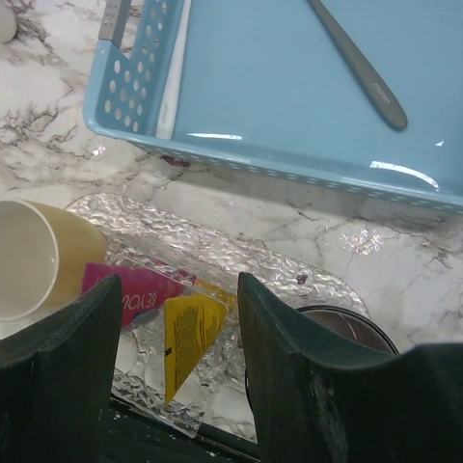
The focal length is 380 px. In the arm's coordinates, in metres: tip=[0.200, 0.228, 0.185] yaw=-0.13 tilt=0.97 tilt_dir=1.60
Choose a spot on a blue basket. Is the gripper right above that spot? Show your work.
Blue basket: pixel (273, 105)
Going straight down, the gripper lands at: (235, 274)
Error right in the image ≈ 0.035 m
Error up in the image ≈ 0.138 m
Image right, in the arm's axes = (cos(yaw), sin(yaw)) = (cos(-0.13), sin(-0.13)) = (0.992, -0.130)
Image up, in the arm's axes = (-sin(yaw), cos(yaw)) = (0.130, 0.992)
Move = error right · image right + error up · image up = 0.035 · (0.992, -0.130) + 0.138 · (0.130, 0.992) = (0.053, 0.132) m
Goal = tip + move = (0.200, 0.228) + (0.053, 0.132) = (0.253, 0.360) m
Distance to move = √(0.053² + 0.132²) = 0.142 m
Lined up (within 0.02 m)? 0.142 ≥ 0.02, so no
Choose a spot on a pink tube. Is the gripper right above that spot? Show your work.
Pink tube: pixel (147, 288)
Going straight down, the gripper lands at: (235, 274)
Error right in the image ≈ -0.043 m
Error up in the image ≈ -0.007 m
Image right, in the arm's axes = (cos(yaw), sin(yaw)) = (cos(-0.13), sin(-0.13)) = (0.992, -0.130)
Image up, in the arm's axes = (-sin(yaw), cos(yaw)) = (0.130, 0.992)
Move = error right · image right + error up · image up = -0.043 · (0.992, -0.130) + (-0.007) · (0.130, 0.992) = (-0.044, -0.001) m
Goal = tip + move = (0.200, 0.228) + (-0.044, -0.001) = (0.156, 0.227) m
Distance to move = √((-0.044)² + (-0.001)²) = 0.044 m
Lined up (within 0.02 m)? 0.044 ≥ 0.02, so no
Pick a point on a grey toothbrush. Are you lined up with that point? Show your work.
Grey toothbrush: pixel (382, 98)
Going straight down, the gripper lands at: (235, 274)
Error right in the image ≈ 0.117 m
Error up in the image ≈ 0.131 m
Image right, in the arm's axes = (cos(yaw), sin(yaw)) = (cos(-0.13), sin(-0.13)) = (0.992, -0.130)
Image up, in the arm's axes = (-sin(yaw), cos(yaw)) = (0.130, 0.992)
Move = error right · image right + error up · image up = 0.117 · (0.992, -0.130) + 0.131 · (0.130, 0.992) = (0.133, 0.115) m
Goal = tip + move = (0.200, 0.228) + (0.133, 0.115) = (0.333, 0.343) m
Distance to move = √(0.133² + 0.115²) = 0.176 m
Lined up (within 0.02 m)? 0.176 ≥ 0.02, so no
